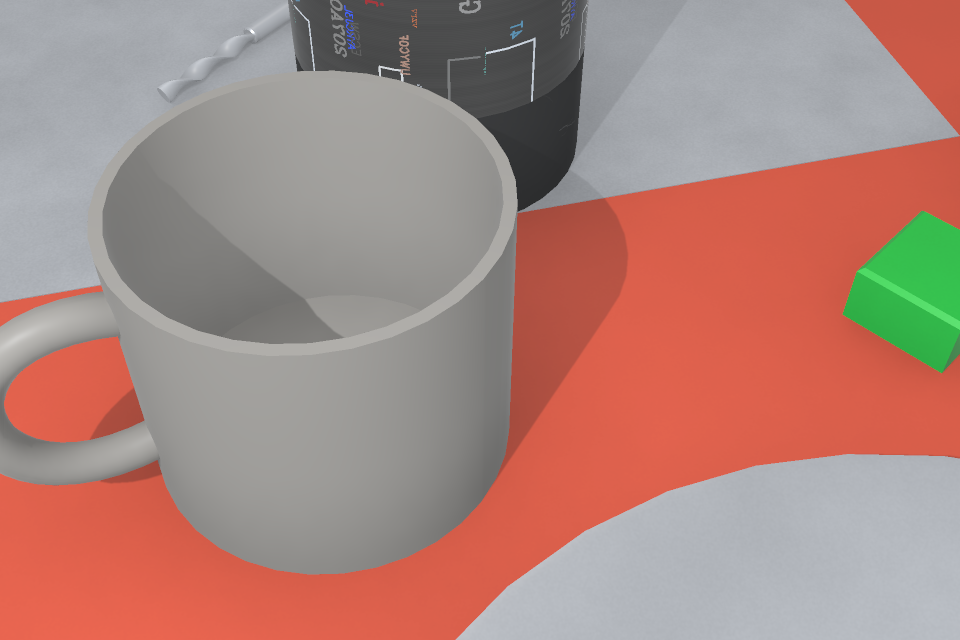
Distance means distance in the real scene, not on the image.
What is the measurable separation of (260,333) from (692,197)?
14.0 cm

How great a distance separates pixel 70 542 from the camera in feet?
0.939

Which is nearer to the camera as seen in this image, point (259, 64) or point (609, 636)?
point (609, 636)

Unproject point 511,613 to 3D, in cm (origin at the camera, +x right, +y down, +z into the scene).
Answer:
(0.7, 6.2, 25.2)

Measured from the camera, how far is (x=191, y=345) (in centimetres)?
22.7

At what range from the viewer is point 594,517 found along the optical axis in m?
0.292

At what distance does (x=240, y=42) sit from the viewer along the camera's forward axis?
0.420m

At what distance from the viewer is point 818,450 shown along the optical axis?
306 mm

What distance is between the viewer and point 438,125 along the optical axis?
281mm

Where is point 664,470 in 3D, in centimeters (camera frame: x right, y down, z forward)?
(4.6, 3.8, 30.2)

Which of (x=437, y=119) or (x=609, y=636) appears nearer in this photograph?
(x=609, y=636)

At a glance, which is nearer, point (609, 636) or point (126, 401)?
point (609, 636)

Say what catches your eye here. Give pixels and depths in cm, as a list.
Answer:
- mug (293, 261): 32.5 cm

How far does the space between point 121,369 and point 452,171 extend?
10.9 cm

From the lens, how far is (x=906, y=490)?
0.276 meters

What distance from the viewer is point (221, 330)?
0.325 metres

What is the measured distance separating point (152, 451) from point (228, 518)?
25 mm

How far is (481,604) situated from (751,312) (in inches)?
4.73
